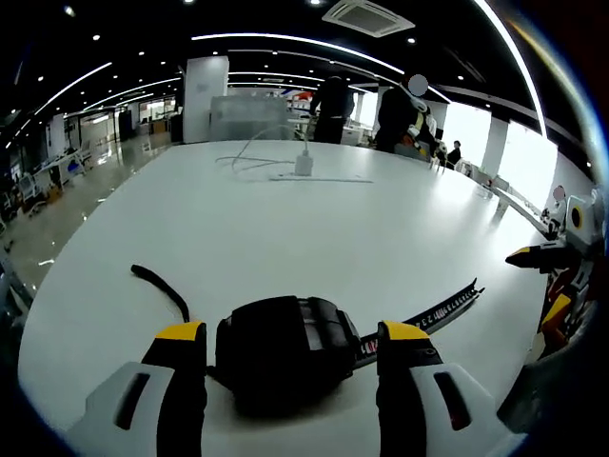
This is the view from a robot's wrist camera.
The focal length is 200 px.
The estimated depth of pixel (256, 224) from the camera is 30.4 centimeters.
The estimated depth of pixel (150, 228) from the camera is 26.3 centimeters.
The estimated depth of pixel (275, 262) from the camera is 23.9 centimeters.
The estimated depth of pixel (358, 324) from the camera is 17.8 centimeters.
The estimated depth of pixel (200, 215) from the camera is 30.7 centimeters.
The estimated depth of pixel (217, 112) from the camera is 86.8 centimeters.
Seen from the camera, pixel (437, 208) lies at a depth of 46.4 centimeters.
